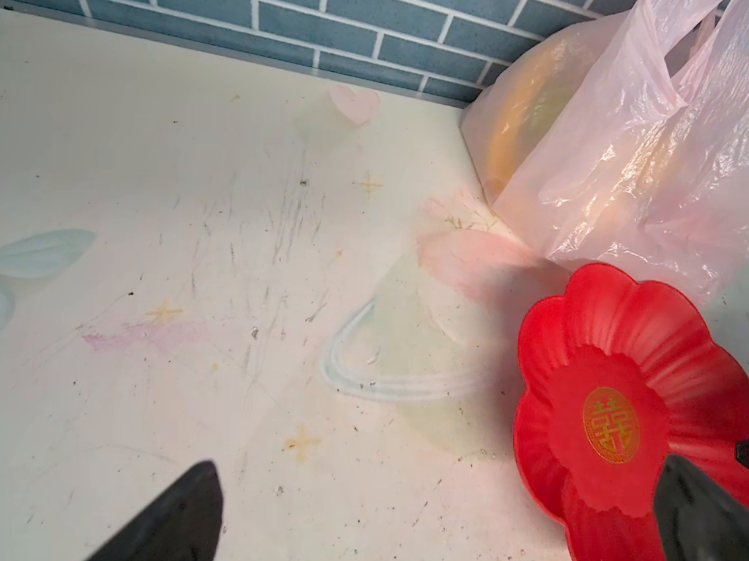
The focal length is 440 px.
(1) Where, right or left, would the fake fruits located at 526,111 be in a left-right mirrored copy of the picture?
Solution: left
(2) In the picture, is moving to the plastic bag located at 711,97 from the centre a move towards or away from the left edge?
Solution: away from
